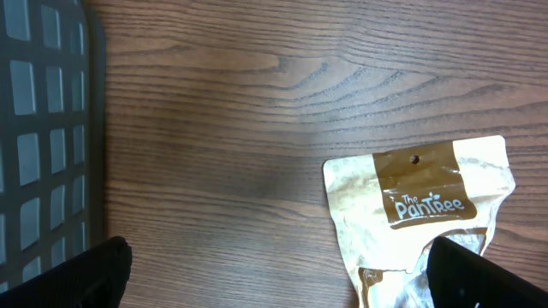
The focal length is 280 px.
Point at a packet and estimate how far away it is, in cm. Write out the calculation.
Pixel: (415, 193)
Edges: (338, 240), (494, 215)
Size in pixels = √((494 − 338)² + (240 − 215)²) = 158 px
Actual size ≈ 13.4 cm
Depth = focal length × actual size / size in pixels = 280 × 13.4 / 158 = 23.7 cm
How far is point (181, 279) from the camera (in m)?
0.267
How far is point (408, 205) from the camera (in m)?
0.236
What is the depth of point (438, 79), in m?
0.230
